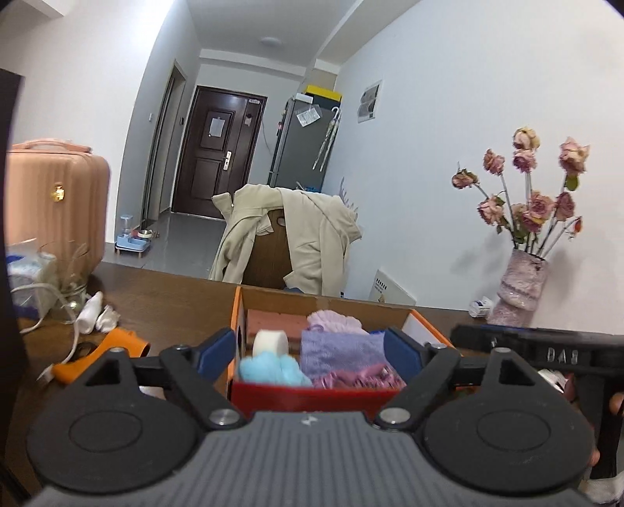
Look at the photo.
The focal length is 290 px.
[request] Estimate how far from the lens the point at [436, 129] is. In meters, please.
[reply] around 1.245 meters
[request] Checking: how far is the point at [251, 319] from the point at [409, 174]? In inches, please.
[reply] around 52.3 inches
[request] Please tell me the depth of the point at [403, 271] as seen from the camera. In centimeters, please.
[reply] around 141.1 centimeters
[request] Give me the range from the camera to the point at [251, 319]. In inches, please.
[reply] around 17.0 inches
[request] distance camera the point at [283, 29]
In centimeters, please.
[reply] around 257.8 centimeters
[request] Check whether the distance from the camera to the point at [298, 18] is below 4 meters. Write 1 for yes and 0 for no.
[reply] 1
